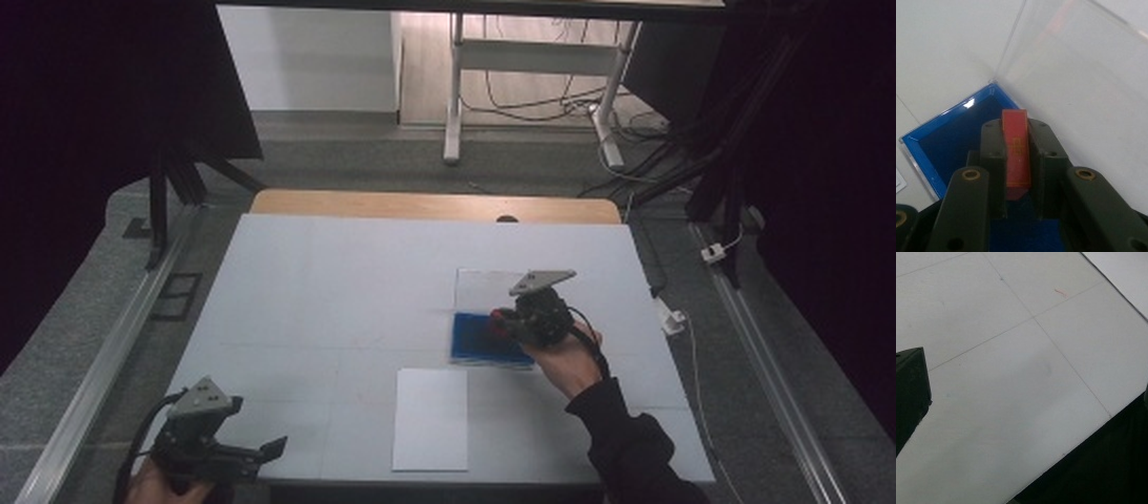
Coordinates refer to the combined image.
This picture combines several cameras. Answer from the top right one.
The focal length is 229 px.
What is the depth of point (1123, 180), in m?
0.162
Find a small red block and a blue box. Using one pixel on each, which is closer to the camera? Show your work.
Small red block: pixel (1015, 152), depth ≈ 9.3 cm
Blue box: pixel (950, 139), depth ≈ 16.2 cm
Compare the depths: 9.3 < 16.2
Closer: small red block
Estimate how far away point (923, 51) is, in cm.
22.2
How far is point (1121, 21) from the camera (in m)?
0.241
